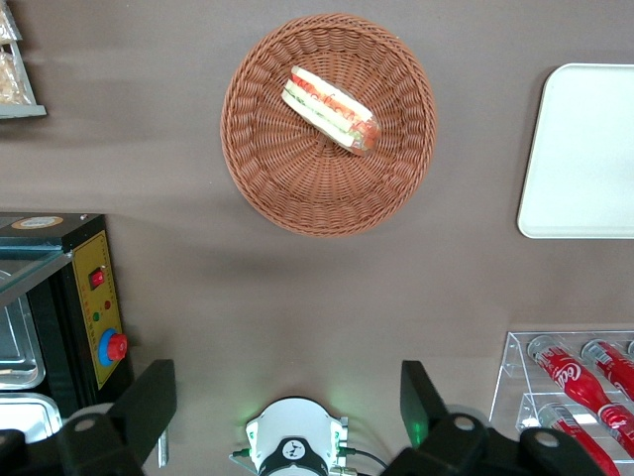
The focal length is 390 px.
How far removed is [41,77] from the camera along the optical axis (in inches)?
21.09

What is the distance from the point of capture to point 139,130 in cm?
56.5

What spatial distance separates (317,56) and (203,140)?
0.205 metres

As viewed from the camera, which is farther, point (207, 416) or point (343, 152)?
point (207, 416)

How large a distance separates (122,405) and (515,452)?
0.366 feet

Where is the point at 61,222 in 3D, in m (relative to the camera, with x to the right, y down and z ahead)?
(-0.372, -0.030, 0.550)

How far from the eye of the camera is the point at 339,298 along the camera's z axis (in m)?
0.673

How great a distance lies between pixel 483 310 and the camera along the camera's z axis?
0.693 meters

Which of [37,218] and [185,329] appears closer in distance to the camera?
[37,218]

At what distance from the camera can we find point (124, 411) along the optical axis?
113 millimetres

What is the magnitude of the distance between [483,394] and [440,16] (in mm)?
673

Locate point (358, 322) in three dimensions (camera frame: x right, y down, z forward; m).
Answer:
(0.069, 0.143, 0.691)

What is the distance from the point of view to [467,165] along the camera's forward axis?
601mm

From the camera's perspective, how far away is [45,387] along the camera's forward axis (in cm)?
55.6

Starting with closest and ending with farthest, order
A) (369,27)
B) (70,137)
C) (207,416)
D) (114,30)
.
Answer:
1. (369,27)
2. (114,30)
3. (70,137)
4. (207,416)

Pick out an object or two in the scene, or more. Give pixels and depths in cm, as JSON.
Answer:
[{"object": "tray", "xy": [584, 149], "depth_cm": 59.8}, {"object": "basket", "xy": [297, 198], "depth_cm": 59.4}, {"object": "sandwich", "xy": [330, 109], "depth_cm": 46.6}]

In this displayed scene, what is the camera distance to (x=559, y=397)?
72.2 cm

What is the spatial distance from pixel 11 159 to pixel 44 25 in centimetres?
19.8
